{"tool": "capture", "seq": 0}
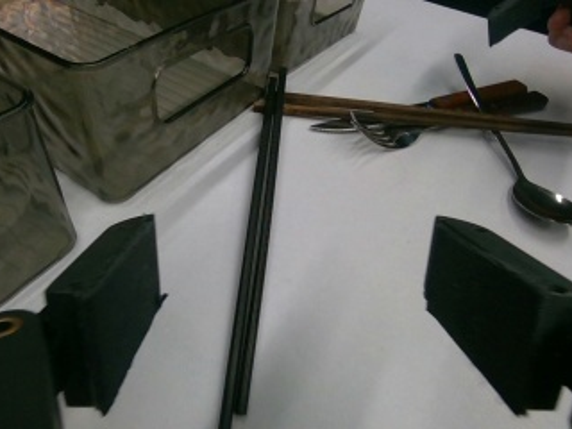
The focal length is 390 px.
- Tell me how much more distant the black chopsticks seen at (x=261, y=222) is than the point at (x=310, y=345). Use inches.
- Around 1.4 in deeper.
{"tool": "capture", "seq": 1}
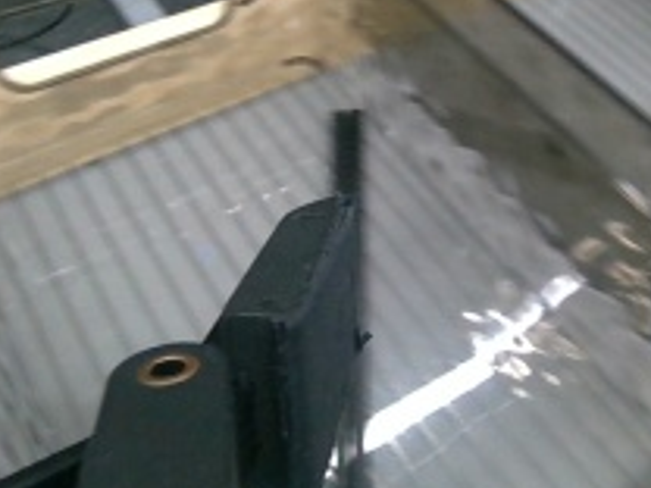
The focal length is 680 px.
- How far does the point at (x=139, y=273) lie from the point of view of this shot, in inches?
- Somewhere near 9.7 in.
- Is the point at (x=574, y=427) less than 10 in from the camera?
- yes
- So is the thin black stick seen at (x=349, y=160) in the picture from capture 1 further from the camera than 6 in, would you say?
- yes
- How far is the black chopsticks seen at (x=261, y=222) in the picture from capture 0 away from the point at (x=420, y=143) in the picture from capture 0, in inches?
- 5.5 in or so.
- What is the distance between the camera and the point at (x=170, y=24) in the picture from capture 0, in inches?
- Looks like 12.3 in.
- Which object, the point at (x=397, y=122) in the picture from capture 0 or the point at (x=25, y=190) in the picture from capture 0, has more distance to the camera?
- The point at (x=397, y=122) in the picture from capture 0 is further.
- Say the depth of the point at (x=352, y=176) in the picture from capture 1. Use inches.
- I'd estimate 10.4 in.
